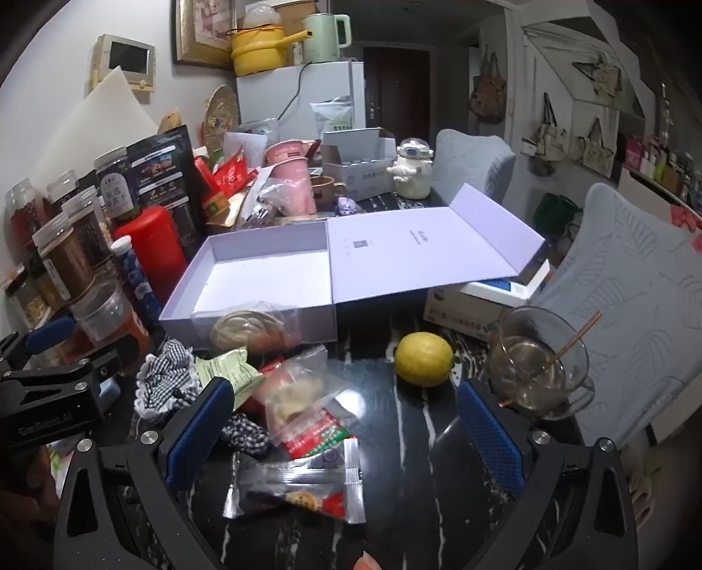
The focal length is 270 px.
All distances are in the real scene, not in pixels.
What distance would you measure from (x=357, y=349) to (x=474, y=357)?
0.140 meters

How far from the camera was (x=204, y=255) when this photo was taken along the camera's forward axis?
1.371ft

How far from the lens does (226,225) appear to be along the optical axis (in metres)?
0.462

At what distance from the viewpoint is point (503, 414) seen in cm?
7.7

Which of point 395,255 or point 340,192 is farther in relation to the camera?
point 340,192

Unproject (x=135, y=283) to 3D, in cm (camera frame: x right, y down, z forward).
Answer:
(-29.7, -2.2, 29.7)

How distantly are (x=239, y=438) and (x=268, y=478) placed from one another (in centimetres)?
6.1

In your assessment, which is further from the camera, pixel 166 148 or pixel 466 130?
pixel 466 130

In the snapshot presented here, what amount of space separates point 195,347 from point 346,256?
0.761 feet

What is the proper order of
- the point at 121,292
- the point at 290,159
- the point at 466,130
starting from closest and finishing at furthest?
the point at 121,292, the point at 290,159, the point at 466,130

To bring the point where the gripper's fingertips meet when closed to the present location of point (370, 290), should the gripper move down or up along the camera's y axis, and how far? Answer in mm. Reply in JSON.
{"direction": "up", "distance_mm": 46}

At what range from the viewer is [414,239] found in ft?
1.172

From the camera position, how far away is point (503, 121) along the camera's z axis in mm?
1451

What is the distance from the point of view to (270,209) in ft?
1.475

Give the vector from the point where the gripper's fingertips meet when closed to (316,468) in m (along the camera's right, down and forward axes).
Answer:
(-0.022, 0.084, 0.035)

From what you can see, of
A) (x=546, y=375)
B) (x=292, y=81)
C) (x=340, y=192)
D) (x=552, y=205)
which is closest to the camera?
(x=546, y=375)

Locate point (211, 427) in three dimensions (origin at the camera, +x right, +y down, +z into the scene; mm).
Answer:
(-53, 50, 88)

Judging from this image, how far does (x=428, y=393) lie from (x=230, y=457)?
0.209 m

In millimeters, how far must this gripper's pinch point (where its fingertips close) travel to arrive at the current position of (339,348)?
183

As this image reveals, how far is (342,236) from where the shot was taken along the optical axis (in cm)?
38.8

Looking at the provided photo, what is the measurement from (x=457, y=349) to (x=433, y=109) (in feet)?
12.622

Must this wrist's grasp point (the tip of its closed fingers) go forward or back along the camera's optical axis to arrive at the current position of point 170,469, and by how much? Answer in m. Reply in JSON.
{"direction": "back", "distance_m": 0.073}

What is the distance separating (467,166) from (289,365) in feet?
2.311

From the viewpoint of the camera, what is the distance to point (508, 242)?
300 mm

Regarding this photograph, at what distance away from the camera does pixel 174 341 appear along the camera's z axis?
0.852ft

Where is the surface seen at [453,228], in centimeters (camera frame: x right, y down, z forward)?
(16.2, -10.7, 37.4)

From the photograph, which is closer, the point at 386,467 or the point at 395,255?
the point at 386,467
